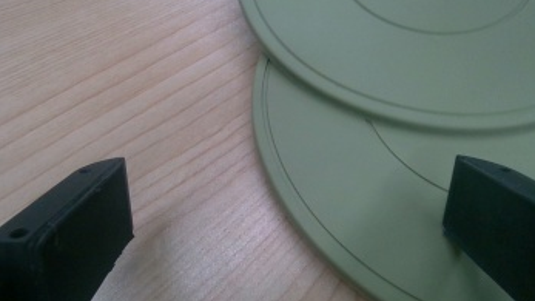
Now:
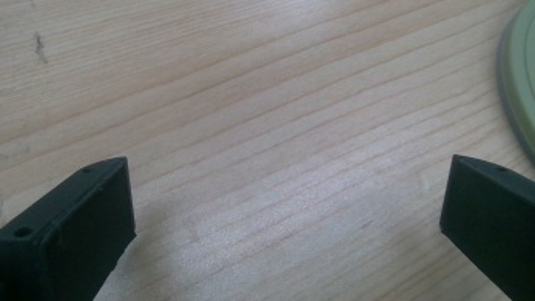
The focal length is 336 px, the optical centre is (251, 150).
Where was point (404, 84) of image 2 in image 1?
[160, 134]
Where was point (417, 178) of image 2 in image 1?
[160, 240]
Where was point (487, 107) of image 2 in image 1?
[244, 142]
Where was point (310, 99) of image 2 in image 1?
[56, 173]
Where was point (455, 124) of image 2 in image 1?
[208, 168]
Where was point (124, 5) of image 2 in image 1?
out of view
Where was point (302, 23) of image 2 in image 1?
[61, 87]
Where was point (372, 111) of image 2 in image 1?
hidden
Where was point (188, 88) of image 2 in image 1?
out of view
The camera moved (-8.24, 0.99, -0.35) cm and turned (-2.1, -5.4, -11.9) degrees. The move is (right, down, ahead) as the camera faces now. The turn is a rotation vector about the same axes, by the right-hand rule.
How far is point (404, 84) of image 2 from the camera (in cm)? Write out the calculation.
Same point in image 1: (160, 134)
Lens distortion: small
Corrected for the turn = (160, 134) rotated by (2.1, 5.4, 11.9) degrees = (199, 107)
Disparity in x = 199 - 404 = -205 px
Pixels from centre = 199 - 251 = -52 px
Depth = (focal length * move right - pixels from centre * move ahead) / disparity = (336 * (-8.24) - (-52) * (-0.35)) / (-205) = (-2768.64 - 18.2) / (-205) = -2786.84 / (-205) = 13.6 cm
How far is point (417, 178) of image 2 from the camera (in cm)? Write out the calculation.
Same point in image 1: (160, 240)
Lens distortion: small
Corrected for the turn = (160, 240) rotated by (2.1, 5.4, 11.9) degrees = (179, 208)
Disparity in x = 179 - 417 = -238 px
Pixels from centre = 179 - 251 = -72 px
Depth = (focal length * move right - pixels from centre * move ahead) / disparity = (336 * (-8.24) - (-72) * (-0.35)) / (-238) = (-2768.64 - 25.2) / (-238) = -2793.84 / (-238) = 11.7 cm
